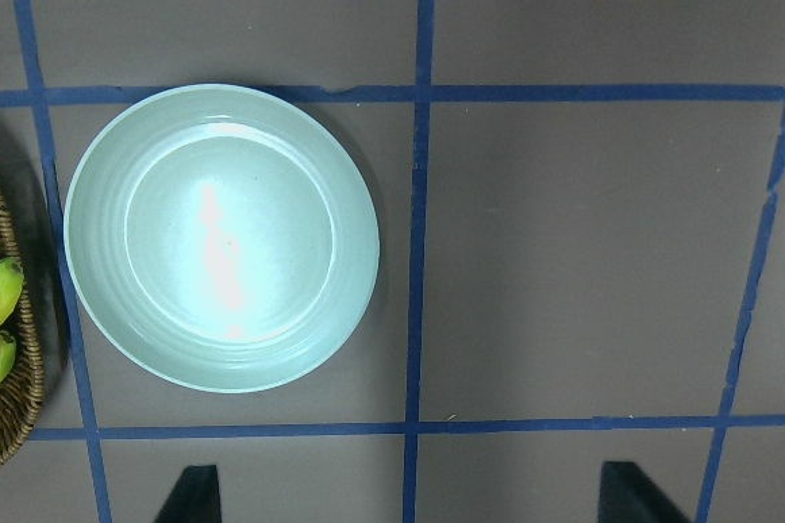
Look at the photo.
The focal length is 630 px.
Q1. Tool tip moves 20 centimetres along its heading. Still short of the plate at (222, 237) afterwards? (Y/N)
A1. Y.

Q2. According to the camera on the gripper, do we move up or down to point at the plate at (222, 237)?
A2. Up.

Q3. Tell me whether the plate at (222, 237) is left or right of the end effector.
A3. Left.

